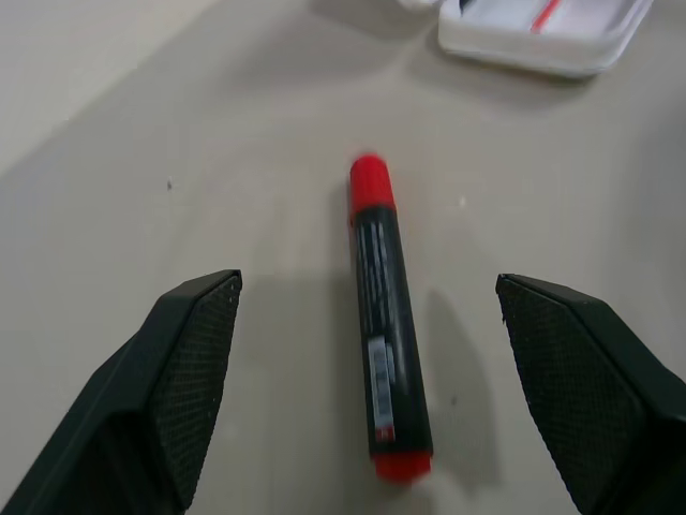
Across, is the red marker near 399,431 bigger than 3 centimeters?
No.
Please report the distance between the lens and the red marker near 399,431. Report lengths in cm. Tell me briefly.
The camera is separated from the red marker near 399,431 by 11.0 centimeters.
